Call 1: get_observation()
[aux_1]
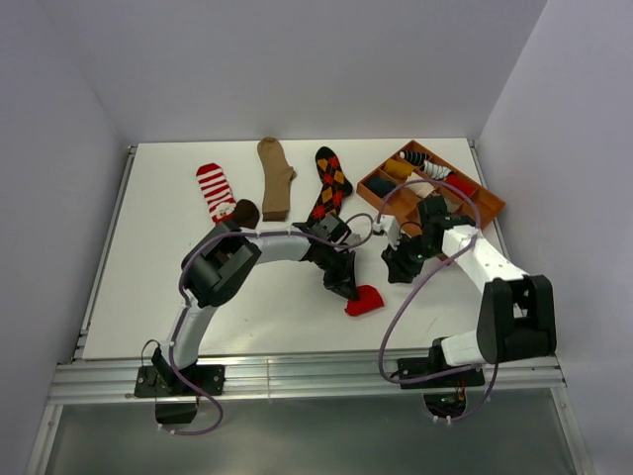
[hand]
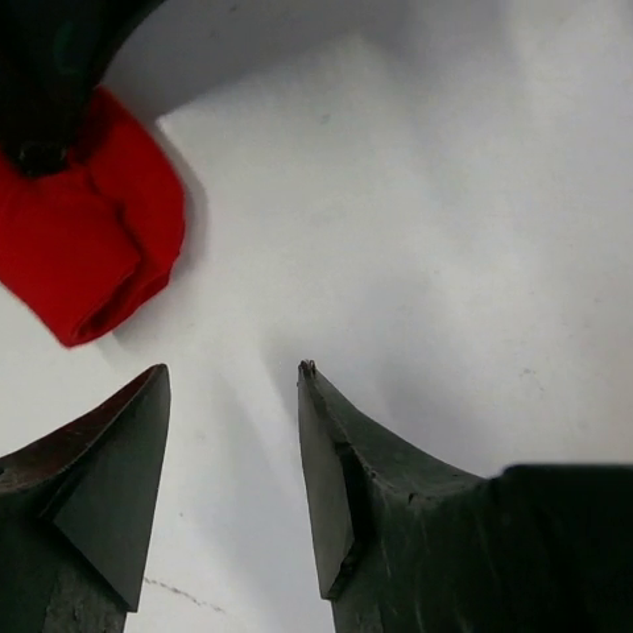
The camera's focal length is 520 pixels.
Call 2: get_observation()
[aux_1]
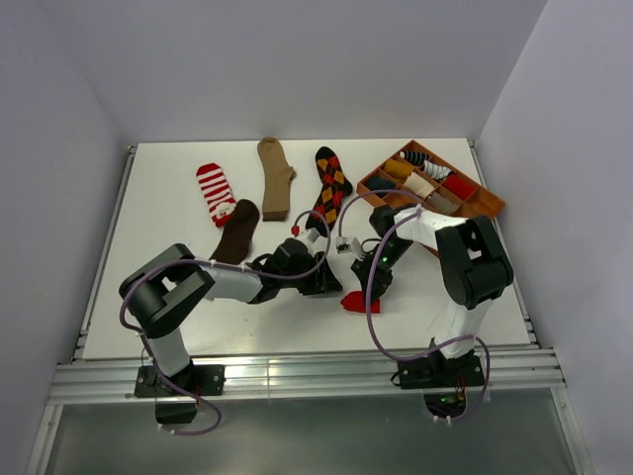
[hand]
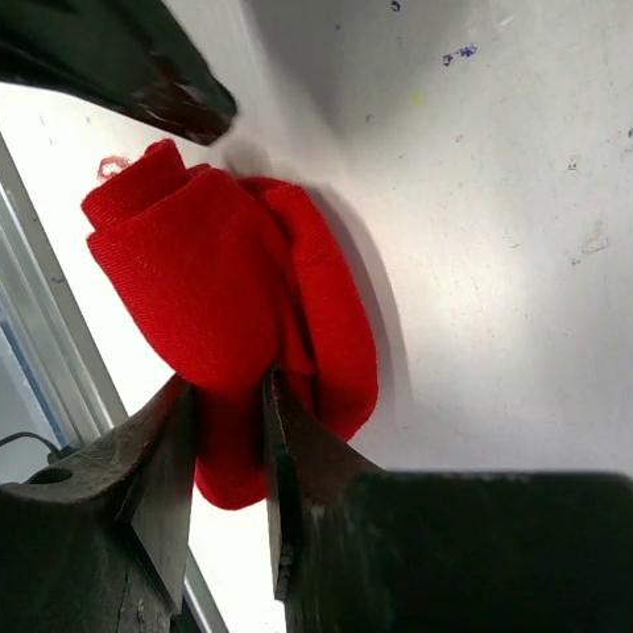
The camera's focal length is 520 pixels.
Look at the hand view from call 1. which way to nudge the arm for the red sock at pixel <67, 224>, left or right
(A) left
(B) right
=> A
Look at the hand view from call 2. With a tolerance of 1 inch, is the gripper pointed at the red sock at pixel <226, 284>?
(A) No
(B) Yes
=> A
